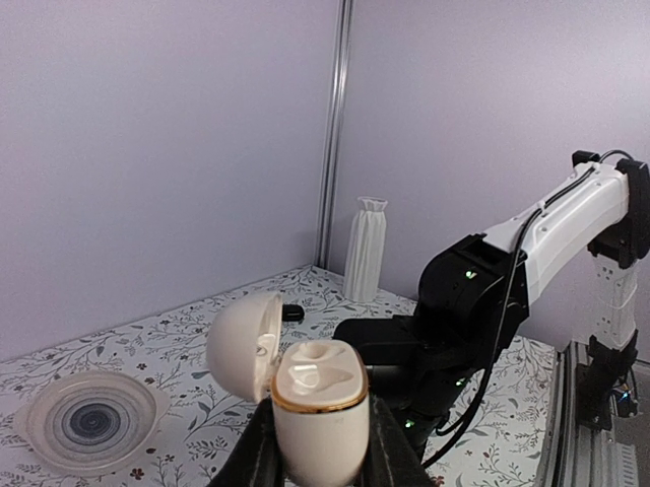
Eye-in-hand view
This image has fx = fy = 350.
viewer distance to the charging case @ 317,405 (centimetres) = 6.4
estimated 3D distance, pixel 455,304 to the charging case @ 317,405 (centimetres) = 19.5
pixel 75,252 behind pixel 304,475 (depth) (centimetres) = 41.9
dist pixel 105,120 to pixel 462,227 (centimetres) = 78.5
